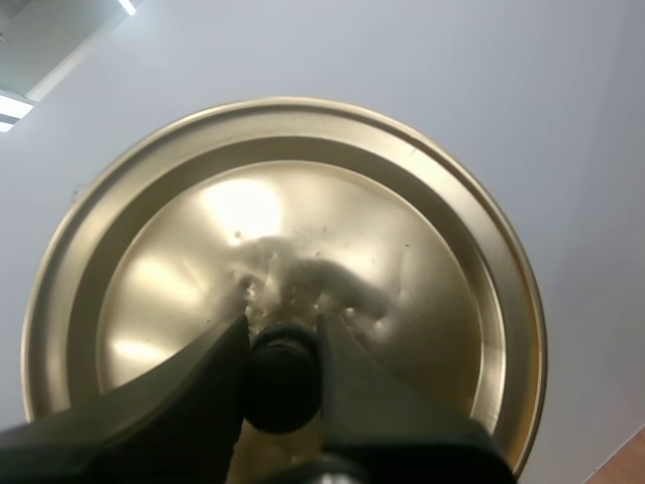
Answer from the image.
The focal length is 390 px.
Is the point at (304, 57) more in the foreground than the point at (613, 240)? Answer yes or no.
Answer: yes
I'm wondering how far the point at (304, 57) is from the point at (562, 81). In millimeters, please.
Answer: 293
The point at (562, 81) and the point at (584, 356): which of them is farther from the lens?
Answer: point at (584, 356)
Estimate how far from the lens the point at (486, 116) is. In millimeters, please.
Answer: 422
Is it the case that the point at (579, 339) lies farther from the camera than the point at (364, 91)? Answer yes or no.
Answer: yes
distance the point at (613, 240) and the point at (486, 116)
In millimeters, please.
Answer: 237
